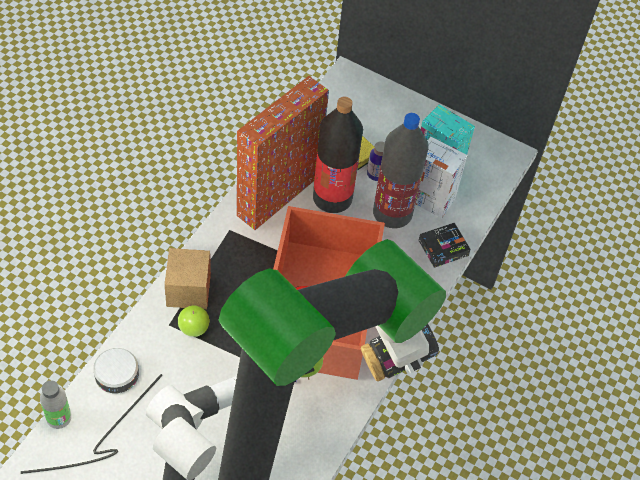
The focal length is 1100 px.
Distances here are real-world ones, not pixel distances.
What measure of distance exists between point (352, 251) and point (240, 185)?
0.275m

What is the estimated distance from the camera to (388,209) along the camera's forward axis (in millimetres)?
2329

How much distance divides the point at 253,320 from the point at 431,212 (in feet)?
3.756

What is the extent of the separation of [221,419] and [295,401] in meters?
0.147

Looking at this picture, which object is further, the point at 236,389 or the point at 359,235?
the point at 359,235

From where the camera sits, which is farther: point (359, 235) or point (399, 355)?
point (359, 235)

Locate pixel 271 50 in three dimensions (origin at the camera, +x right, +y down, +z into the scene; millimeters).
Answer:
(-153, -598, 3477)

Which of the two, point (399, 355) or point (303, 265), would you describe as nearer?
point (399, 355)

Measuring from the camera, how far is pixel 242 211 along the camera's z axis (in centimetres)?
233.6

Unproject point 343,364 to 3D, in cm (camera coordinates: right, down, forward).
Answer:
(4.5, 24.0, 212.3)

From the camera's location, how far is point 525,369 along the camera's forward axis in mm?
2890

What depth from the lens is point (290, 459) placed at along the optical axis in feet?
6.766

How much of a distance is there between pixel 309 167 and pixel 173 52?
48.65 inches

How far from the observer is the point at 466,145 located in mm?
2379

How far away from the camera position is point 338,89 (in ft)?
8.517

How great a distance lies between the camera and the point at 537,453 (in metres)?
2.757

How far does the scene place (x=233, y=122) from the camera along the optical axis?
3300mm
